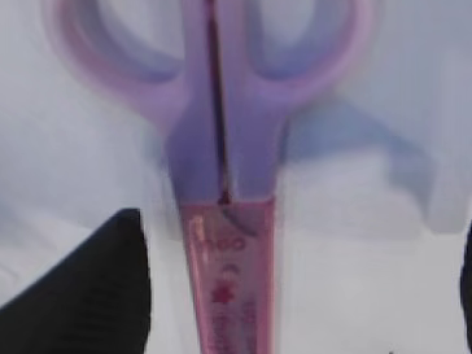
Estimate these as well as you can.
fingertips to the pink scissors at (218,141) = 2 centimetres
